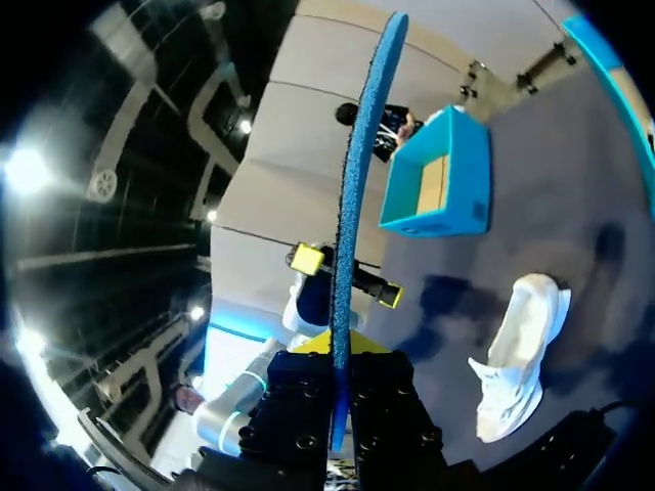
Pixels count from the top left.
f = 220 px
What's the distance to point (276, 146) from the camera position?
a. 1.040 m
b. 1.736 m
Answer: b. 1.736 m
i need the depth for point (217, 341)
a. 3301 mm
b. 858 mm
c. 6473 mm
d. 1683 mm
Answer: d. 1683 mm
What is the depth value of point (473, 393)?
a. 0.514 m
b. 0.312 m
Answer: b. 0.312 m
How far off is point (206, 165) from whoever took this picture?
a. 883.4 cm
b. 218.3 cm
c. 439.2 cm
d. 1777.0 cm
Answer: c. 439.2 cm
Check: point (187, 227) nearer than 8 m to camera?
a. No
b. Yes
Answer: b. Yes
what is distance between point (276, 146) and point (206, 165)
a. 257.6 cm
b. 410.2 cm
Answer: b. 410.2 cm
